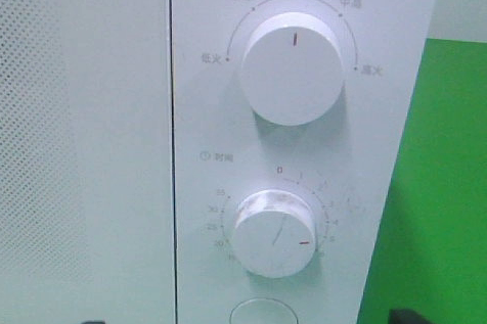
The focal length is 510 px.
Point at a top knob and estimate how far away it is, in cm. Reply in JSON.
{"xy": [293, 66], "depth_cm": 17.9}
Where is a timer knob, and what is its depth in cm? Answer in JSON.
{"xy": [271, 231], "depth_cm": 21.6}
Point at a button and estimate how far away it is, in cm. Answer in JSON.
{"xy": [265, 323], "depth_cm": 26.7}
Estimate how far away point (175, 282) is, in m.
0.259
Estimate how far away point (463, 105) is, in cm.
67.7
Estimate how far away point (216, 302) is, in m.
0.262
